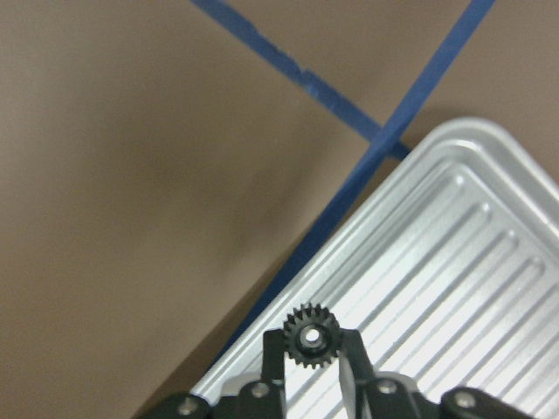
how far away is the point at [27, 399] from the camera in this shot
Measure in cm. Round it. approximately 21 cm
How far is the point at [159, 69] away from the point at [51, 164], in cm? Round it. approximately 7 cm
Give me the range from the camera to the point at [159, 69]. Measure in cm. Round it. approximately 20 cm
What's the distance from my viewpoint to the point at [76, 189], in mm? approximately 201 mm
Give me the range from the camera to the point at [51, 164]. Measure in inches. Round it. approximately 8 in
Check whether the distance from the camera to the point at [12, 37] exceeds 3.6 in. yep
